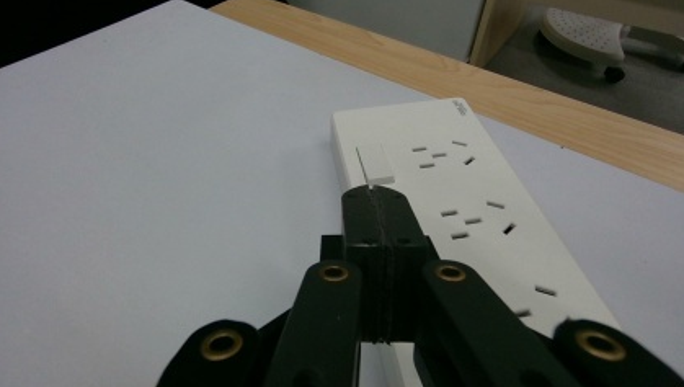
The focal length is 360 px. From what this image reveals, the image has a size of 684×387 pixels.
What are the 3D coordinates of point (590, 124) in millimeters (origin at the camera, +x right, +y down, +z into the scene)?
(194, -53, 275)

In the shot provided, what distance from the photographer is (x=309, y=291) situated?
0.065 metres

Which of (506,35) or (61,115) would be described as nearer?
(61,115)

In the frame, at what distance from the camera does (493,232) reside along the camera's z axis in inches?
6.18

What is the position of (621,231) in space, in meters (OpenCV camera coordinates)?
(0.148, 0.020, 0.187)

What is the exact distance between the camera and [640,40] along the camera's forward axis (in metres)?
1.475

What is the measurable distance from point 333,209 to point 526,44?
1.732 metres

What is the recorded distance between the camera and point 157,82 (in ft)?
0.924

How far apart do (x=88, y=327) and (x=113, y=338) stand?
0.014 meters

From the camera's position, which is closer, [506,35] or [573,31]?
[573,31]

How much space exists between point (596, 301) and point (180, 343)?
0.556 feet

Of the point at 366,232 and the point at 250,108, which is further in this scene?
the point at 250,108

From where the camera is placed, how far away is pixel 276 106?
0.259 meters

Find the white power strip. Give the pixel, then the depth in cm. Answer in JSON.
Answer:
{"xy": [485, 234], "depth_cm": 15.7}

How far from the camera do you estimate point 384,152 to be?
190 mm

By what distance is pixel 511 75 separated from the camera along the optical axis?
140.8cm

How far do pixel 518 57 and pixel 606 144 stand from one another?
145.3cm

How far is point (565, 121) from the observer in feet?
0.914
